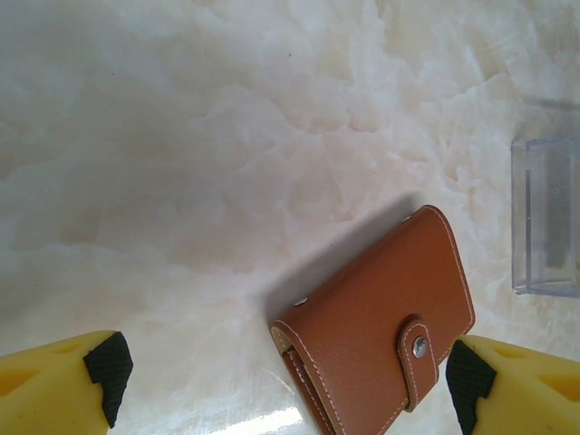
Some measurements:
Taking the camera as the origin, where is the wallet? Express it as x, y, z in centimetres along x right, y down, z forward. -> 3.3, 5.2, 14.9
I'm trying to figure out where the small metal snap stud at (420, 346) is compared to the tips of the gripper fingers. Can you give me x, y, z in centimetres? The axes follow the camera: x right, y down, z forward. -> 6.1, 2.3, 6.8
